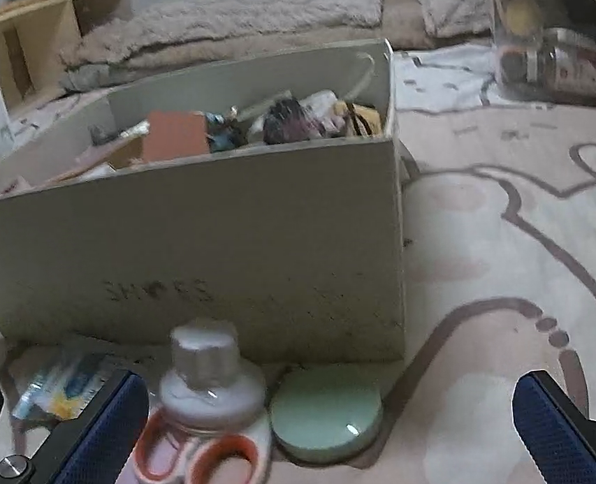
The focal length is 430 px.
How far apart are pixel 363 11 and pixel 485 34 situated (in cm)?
27.2

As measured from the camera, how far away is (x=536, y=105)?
0.489m

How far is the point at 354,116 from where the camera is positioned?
0.281m

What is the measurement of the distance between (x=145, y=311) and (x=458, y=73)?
0.613m

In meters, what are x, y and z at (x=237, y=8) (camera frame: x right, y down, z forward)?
(-0.152, -0.555, 0.917)

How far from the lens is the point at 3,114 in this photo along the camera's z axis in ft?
2.112

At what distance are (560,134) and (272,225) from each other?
0.395 metres

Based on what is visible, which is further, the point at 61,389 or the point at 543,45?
the point at 543,45

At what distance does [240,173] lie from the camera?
162 millimetres

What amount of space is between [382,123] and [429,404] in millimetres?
270

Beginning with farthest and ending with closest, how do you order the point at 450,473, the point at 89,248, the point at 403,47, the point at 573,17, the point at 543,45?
the point at 403,47 → the point at 543,45 → the point at 573,17 → the point at 89,248 → the point at 450,473

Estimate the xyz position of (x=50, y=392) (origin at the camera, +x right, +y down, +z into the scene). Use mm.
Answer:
(-137, 80, 198)

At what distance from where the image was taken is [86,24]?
130.7 centimetres

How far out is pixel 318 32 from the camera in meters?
0.865

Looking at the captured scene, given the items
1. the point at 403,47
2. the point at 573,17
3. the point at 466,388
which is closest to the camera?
the point at 466,388

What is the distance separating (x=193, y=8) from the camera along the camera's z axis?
922 millimetres

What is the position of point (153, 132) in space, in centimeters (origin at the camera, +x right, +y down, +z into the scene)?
(-10.4, -7.8, 29.1)

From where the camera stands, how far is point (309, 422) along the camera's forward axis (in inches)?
6.71

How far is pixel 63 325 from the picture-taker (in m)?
0.243

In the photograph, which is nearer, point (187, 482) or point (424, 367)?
point (187, 482)

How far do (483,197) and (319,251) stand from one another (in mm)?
204

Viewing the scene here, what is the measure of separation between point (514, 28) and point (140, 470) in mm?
629

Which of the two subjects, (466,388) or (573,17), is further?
(573,17)
